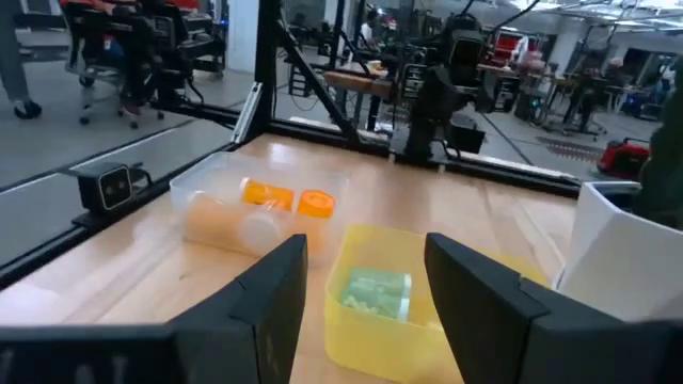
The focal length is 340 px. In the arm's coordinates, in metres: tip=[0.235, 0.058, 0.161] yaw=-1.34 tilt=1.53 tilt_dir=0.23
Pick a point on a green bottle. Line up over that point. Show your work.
Green bottle: pixel (374, 293)
Where the gripper would land: below the picture
Error right in the picture ≈ 0.044 m
Error up in the picture ≈ 0.175 m
Picture right, in the arm's axes = (cos(yaw), sin(yaw)) = (cos(-1.34), sin(-1.34)) = (0.229, -0.973)
Picture up, in the arm's axes = (-sin(yaw), cos(yaw)) = (0.973, 0.229)
Move = error right × picture right + error up × picture up = 0.044 × (0.229, -0.973) + 0.175 × (0.973, 0.229) = (0.180, -0.003) m
New position = tip + move = (0.235, 0.058) + (0.180, -0.003) = (0.415, 0.055) m
Distance to move = √(0.180² + (-0.003)²) = 0.180 m
Lined up before the move (within 0.02 m)? 0.180 ≥ 0.02, so no
